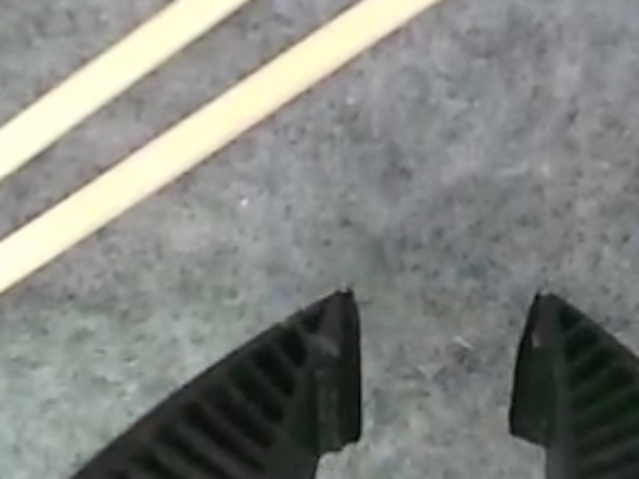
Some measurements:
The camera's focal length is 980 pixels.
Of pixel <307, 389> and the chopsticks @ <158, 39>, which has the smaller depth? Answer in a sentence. Of pixel <307, 389> and the chopsticks @ <158, 39>, the camera is closer to pixel <307, 389>.
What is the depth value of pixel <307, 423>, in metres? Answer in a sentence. Relative to the camera, pixel <307, 423> sits at a depth of 0.113 m.
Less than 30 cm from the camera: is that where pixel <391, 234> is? yes
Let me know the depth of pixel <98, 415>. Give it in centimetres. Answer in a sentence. The estimated depth of pixel <98, 415> from the camera is 14.4 cm.
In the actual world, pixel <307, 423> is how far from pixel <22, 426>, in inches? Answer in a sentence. A string stretched from pixel <307, 423> to pixel <22, 426> would measure 2.0 in.
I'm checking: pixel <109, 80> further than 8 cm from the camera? yes
